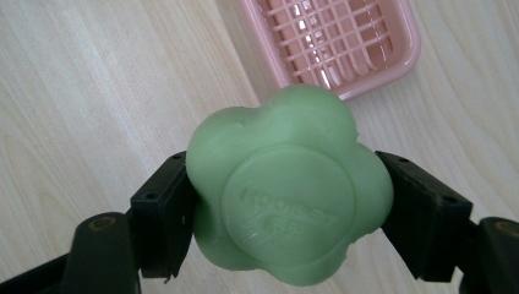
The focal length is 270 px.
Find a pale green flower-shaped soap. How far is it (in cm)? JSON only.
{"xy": [293, 185], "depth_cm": 6.8}
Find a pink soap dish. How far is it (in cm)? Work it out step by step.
Position in the image: (339, 45)
Opposite edges: (257, 50), (419, 50)
Size in the image = 419 - 257 = 162 px
Actual size ≈ 9.0 cm
Depth = focal length × actual size / size in the image = 270 × 9.0 / 162 = 15.0 cm
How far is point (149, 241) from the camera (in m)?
0.07
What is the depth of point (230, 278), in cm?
18.8
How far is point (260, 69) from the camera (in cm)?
17.7
